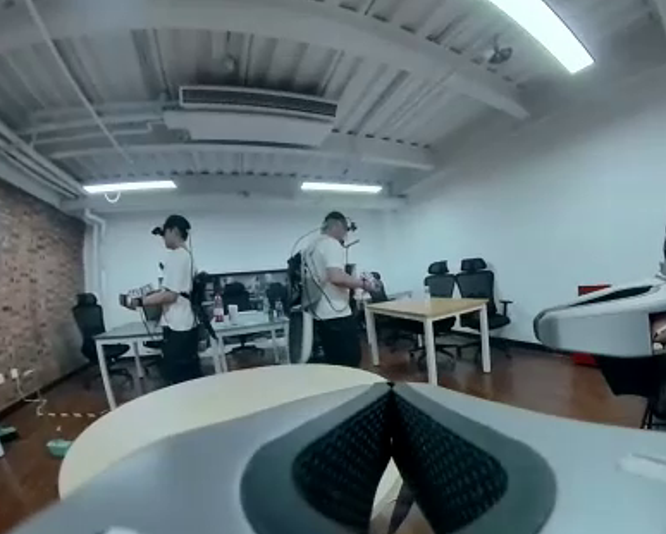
camera range to pixel column 224, row 71 ... 2.0 metres
pixel column 370, row 319 camera range ... 3.0 metres
distance from pixel column 250, row 47 to pixel column 594, row 183 ... 3.3 metres
